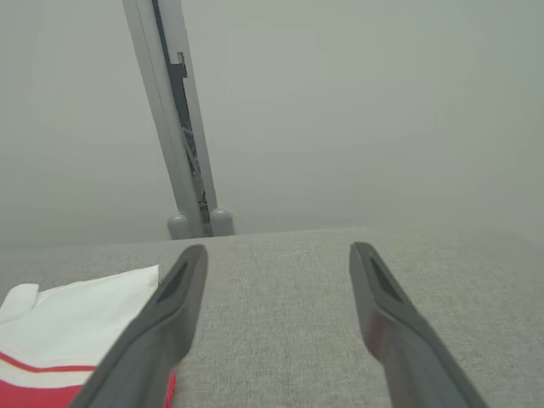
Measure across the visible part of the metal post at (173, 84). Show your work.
Physical span ≈ 7.5 cm
Edge pixels: (145, 91), (195, 80)
Span in the image = √((195 - 145)² + (91 - 80)²) = 51 px
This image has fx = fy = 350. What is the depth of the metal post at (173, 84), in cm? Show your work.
Depth = focal length × physical span / span in the image = 350 × 7.5 / 51 = 51.5 cm
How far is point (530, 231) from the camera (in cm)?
68.0
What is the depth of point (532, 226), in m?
0.68
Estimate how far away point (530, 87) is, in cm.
53.4
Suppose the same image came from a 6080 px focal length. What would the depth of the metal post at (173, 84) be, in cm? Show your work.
Depth = focal length × physical span / span in the image = 6080 × 7.5 / 51 = 894.1 cm
